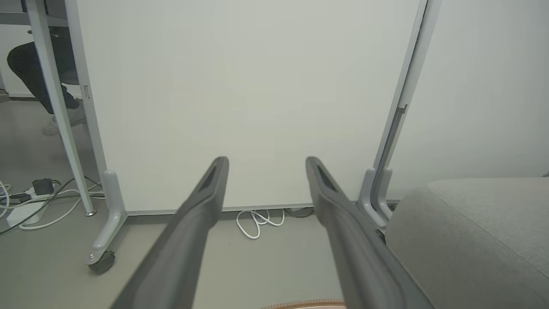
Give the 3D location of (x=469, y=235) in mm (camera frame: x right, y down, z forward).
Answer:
(408, 183, 421)

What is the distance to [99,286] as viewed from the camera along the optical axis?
1.834 feet

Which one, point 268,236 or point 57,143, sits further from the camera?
point 57,143

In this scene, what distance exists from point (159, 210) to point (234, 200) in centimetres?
27.1

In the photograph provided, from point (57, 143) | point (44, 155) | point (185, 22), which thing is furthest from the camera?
point (57, 143)

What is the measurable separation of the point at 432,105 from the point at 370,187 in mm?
396

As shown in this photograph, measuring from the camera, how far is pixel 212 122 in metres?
0.667

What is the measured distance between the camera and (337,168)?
822mm

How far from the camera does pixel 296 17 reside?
58.9 centimetres

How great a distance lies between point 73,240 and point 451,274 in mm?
1111

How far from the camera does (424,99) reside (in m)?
0.766

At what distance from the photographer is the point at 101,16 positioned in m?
0.508

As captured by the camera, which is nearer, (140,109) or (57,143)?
(140,109)

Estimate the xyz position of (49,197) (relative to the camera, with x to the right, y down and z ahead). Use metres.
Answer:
(-0.959, 0.211, 0.841)

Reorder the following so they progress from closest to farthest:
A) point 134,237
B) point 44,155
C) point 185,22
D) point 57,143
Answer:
point 185,22 → point 134,237 → point 44,155 → point 57,143

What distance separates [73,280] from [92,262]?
0.291ft

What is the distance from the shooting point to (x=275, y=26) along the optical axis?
589mm

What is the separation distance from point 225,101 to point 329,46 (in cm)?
35.9

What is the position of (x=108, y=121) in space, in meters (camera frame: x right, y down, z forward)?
(-0.495, -0.080, 0.610)

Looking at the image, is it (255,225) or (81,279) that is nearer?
(81,279)

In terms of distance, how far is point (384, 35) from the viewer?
25.64 inches

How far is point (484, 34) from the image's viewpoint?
0.697m

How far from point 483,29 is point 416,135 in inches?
16.64
